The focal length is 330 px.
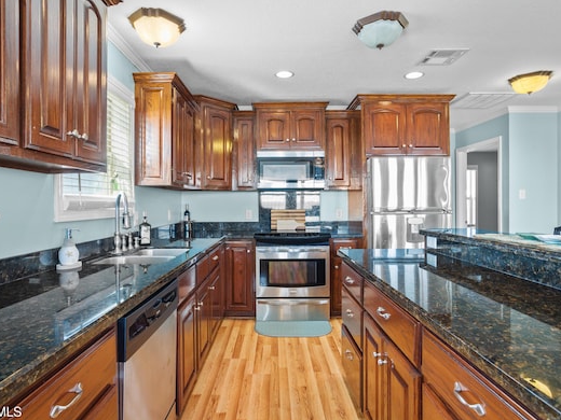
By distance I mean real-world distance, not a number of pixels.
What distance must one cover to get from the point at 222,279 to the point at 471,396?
270 cm

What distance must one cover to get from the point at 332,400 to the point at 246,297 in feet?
5.05

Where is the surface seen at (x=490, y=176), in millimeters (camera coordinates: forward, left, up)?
(6480, -4089, 672)

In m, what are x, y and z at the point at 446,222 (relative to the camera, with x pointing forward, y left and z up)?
(3.40, -1.69, -0.12)

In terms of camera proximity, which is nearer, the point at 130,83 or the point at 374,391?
the point at 374,391

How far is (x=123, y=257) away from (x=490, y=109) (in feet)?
14.8

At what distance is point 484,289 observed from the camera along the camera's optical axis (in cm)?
126

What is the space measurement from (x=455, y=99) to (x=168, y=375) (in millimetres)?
3945

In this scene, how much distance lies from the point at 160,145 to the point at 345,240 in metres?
2.05

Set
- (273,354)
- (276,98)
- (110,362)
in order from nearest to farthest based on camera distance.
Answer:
(110,362), (273,354), (276,98)

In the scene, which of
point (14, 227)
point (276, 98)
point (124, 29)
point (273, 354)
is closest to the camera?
point (14, 227)

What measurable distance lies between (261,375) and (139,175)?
68.4 inches

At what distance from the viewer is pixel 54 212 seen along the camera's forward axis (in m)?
1.63

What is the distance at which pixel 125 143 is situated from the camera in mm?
2394

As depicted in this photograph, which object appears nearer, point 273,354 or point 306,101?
point 273,354

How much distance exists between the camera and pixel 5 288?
4.06 ft

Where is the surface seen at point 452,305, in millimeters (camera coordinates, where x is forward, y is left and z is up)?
(1058, -544, -301)

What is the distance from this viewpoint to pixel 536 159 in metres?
4.19

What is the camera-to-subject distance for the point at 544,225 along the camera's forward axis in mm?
4232

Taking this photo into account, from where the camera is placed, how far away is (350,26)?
2.14 m

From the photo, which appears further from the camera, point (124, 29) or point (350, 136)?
point (350, 136)

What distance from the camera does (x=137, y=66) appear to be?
8.41 ft

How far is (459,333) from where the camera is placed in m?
0.83
